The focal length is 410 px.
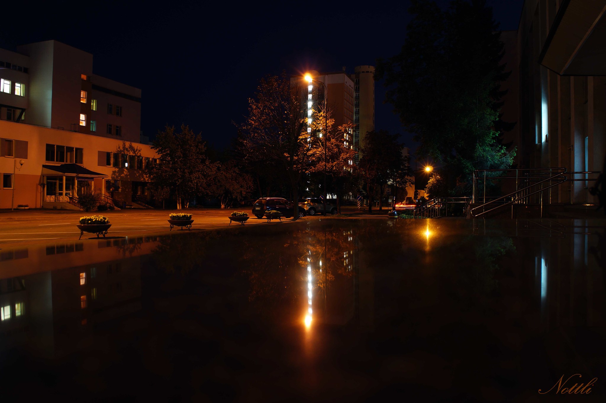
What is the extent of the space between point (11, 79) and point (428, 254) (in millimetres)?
58439

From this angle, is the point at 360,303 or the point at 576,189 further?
the point at 576,189

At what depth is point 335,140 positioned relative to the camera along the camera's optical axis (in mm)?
36781

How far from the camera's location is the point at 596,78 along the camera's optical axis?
55.0 ft

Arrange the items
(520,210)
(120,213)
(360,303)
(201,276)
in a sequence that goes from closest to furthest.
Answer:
(360,303)
(201,276)
(520,210)
(120,213)

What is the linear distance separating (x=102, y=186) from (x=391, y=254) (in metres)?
47.6

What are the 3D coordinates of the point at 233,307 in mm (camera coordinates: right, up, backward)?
(-848, -1292, -4961)

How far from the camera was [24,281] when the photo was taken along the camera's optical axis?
666cm

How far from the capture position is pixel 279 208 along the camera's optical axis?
1268 inches

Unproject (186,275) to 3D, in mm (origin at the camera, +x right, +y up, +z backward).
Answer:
(-1938, -1229, -6805)

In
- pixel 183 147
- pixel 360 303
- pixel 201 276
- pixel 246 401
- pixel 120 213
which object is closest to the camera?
pixel 246 401

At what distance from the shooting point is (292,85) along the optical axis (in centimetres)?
2872

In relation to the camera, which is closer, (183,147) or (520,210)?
(520,210)

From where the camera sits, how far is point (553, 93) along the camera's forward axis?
2406 centimetres

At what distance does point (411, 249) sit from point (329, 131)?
91.5ft

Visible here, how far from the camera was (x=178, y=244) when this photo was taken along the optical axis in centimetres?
1081

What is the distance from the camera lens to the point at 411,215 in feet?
99.1

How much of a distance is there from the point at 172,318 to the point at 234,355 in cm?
133

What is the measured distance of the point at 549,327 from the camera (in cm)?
400

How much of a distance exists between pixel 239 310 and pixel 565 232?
909 cm

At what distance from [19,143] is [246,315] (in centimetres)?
4489

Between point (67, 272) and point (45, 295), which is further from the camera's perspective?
point (67, 272)

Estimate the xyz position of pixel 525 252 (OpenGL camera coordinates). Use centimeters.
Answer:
(415, -95, -762)
